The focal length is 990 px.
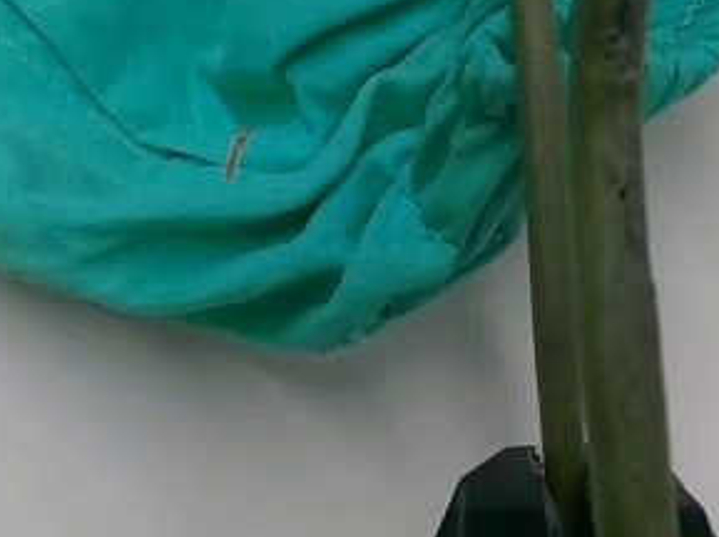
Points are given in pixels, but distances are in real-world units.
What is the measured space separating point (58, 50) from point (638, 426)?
3.82 inches

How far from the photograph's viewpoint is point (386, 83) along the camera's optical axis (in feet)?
0.40

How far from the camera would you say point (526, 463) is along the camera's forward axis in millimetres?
78

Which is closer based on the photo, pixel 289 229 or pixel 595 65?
pixel 595 65

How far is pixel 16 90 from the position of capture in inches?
5.07

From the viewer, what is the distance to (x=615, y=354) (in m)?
0.06

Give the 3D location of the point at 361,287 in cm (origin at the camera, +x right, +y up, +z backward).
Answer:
(0.0, -0.2, -11.7)

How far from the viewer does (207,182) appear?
0.12 metres

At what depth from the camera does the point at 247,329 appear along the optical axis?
122 millimetres

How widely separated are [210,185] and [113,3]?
2.9cm

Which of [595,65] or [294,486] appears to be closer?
[595,65]

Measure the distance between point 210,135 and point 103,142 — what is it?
0.01 meters

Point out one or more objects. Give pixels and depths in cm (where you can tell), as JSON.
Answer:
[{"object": "doubled wire", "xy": [628, 282]}, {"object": "shorts", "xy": [167, 60], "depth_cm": 13.3}]

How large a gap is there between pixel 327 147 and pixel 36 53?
3.9cm

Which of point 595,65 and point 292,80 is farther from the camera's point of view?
point 292,80

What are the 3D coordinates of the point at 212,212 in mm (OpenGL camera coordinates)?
(-18, 7, -123)

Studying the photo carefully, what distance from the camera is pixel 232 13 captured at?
13.6cm

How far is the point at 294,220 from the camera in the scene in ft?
0.41
